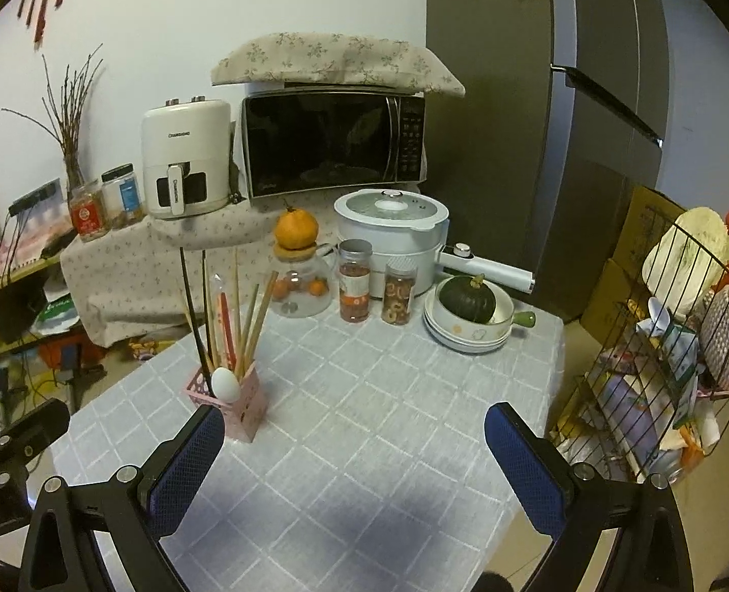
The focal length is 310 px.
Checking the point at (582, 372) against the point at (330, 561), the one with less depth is the point at (330, 561).
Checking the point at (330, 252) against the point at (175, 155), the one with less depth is the point at (175, 155).
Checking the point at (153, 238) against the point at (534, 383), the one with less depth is the point at (534, 383).
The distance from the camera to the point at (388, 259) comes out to 58 cm.
